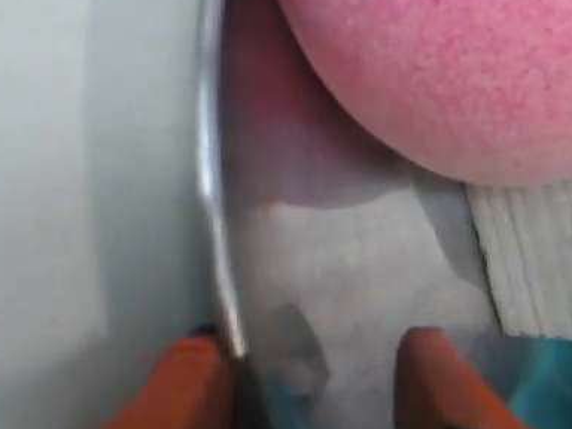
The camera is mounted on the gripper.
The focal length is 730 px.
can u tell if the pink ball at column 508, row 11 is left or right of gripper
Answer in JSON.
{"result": "right"}
